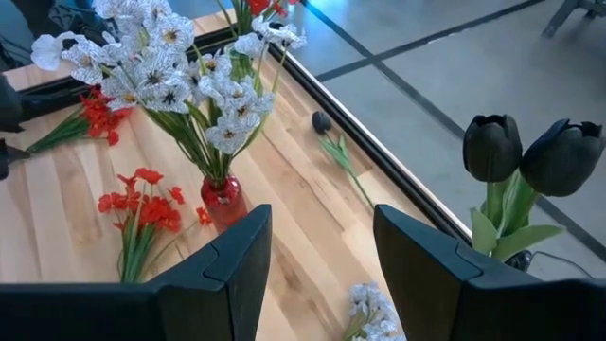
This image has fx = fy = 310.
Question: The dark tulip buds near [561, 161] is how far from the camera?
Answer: 0.180 m.

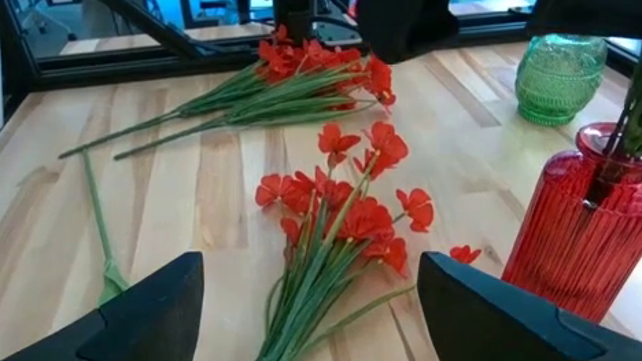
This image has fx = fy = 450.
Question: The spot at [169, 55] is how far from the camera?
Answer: 0.593 m.

